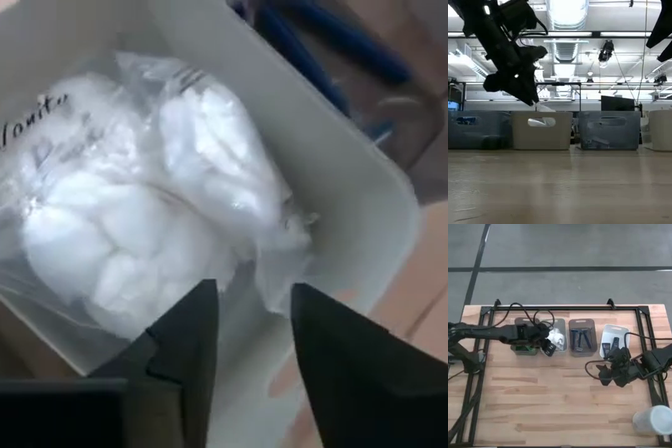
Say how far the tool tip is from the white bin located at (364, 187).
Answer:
about 8.6 centimetres
